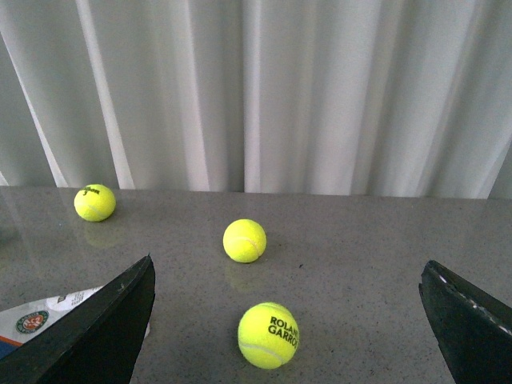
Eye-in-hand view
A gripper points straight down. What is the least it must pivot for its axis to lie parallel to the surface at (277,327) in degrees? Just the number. 64
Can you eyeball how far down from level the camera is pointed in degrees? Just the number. 28
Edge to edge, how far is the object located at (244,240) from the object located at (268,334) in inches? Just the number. 4.8
